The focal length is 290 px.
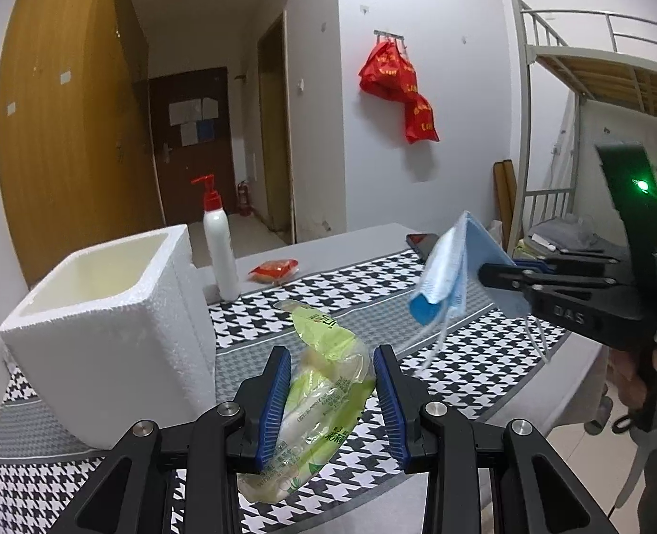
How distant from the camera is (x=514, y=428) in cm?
6.1

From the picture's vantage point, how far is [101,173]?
45.45 inches

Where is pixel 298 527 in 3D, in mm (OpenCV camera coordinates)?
(-23, 195, 155)

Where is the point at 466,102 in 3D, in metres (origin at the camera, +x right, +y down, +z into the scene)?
(0.938, -1.136, 1.612)

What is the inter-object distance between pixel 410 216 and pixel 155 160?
10.456 ft

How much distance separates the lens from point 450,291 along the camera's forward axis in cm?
16.5

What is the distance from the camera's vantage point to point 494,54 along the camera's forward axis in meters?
1.546

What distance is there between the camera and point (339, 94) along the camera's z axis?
51.15 inches

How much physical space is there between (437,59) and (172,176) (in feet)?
10.699

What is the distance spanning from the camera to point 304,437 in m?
0.091

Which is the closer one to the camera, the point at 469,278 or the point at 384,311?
the point at 469,278

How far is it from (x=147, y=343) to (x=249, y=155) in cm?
354.5

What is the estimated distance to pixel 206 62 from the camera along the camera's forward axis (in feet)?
9.305

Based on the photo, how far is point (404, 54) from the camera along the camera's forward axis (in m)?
1.293

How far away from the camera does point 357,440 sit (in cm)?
23.0

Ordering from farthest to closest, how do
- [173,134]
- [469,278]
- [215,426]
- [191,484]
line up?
[173,134] > [469,278] > [215,426] > [191,484]

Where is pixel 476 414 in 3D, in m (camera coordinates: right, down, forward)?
(0.147, 0.145, 0.237)

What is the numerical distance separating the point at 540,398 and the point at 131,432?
353mm

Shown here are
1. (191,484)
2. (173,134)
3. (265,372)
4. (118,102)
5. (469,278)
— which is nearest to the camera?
(191,484)

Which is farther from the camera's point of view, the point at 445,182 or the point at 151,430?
the point at 445,182

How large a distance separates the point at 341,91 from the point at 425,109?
0.478 metres

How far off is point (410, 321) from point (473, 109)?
1.954m

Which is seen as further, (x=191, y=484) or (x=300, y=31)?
(x=300, y=31)
